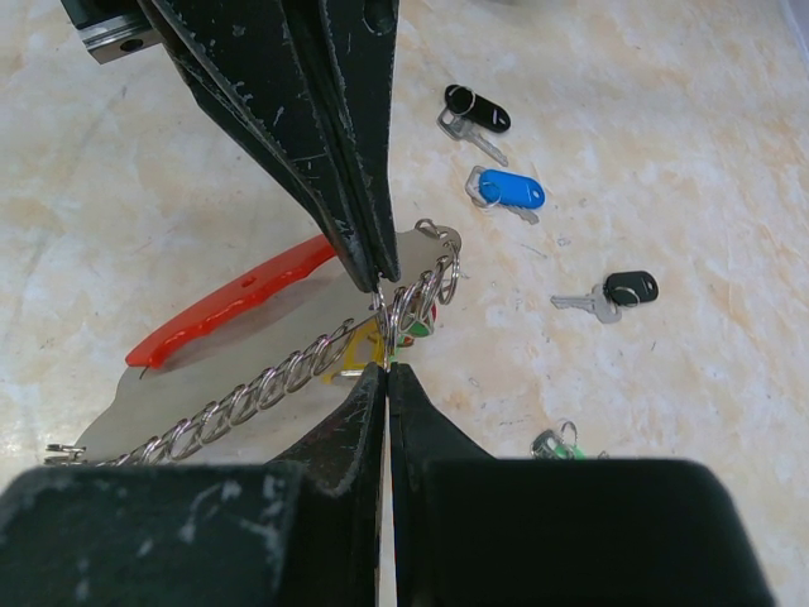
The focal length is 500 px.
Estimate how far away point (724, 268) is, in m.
0.373
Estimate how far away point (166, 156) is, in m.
0.237
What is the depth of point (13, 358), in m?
0.193
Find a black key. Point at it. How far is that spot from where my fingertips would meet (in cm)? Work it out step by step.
Where the fingertips would meet: at (392, 375), depth ≈ 14.9 cm
Black key: at (464, 101), depth ≈ 30.9 cm
Ahead = object depth - fingertip depth = 30.9 - 14.9 = 16.0 cm
Right of the fingertips ≈ 4.1 cm
Down from the fingertips ≈ -14.9 cm
Total distance = √(ahead² + right² + down²) = √(16.0² + 4.1² + (-14.9)²) = 22.2 cm
